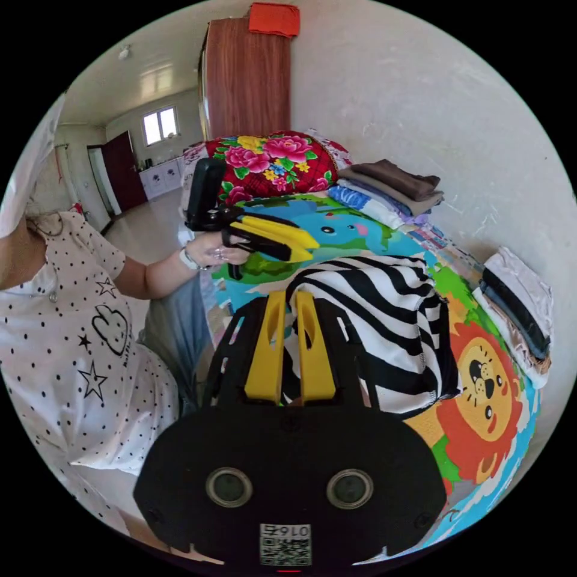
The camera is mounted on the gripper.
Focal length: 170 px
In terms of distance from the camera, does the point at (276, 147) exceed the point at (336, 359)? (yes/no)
yes
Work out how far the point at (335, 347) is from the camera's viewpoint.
77 mm
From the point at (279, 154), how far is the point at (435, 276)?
1144 mm
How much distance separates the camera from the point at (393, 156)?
782 mm
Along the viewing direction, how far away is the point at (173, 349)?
515 mm
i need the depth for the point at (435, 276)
495 mm
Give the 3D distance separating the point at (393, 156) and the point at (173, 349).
1603 mm
